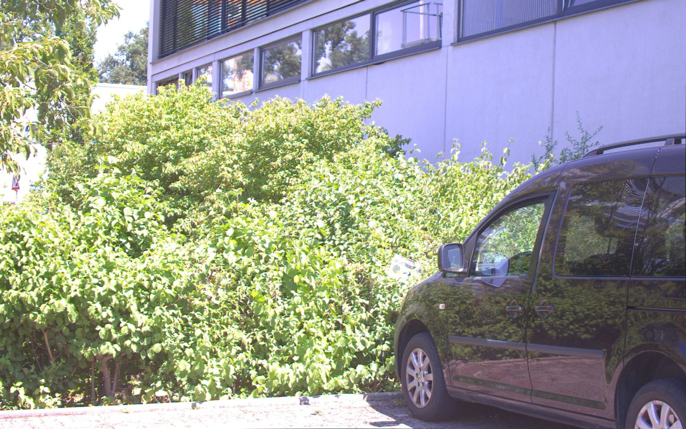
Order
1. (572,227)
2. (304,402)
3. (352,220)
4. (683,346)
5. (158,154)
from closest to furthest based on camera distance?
(683,346) < (572,227) < (304,402) < (352,220) < (158,154)

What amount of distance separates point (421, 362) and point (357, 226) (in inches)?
153

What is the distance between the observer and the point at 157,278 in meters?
8.75

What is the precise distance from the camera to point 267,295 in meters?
9.35

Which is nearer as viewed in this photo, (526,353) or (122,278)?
(526,353)

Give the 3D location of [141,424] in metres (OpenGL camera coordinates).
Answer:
(-1.35, -1.44, -8.28)

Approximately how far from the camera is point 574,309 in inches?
269

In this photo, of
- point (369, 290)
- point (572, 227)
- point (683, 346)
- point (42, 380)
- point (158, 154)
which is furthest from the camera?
point (158, 154)

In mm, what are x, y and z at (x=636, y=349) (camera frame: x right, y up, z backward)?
(1489, -697, -6168)

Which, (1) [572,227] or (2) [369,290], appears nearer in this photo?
(1) [572,227]

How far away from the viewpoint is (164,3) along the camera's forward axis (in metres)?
34.0

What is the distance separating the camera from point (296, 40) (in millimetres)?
24670

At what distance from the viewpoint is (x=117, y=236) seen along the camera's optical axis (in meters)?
8.95

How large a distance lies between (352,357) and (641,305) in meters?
3.29

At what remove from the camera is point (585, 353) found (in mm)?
6688

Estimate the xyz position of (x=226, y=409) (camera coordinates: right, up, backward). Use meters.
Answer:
(-0.82, -1.41, -8.73)

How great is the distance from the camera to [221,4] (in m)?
29.9

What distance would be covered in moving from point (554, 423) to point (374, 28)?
17.4 metres

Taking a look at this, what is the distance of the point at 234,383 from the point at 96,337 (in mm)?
1092

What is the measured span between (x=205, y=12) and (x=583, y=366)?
25.2m

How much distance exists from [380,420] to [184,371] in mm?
1479

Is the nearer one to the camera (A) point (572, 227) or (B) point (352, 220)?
(A) point (572, 227)

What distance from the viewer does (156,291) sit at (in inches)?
343
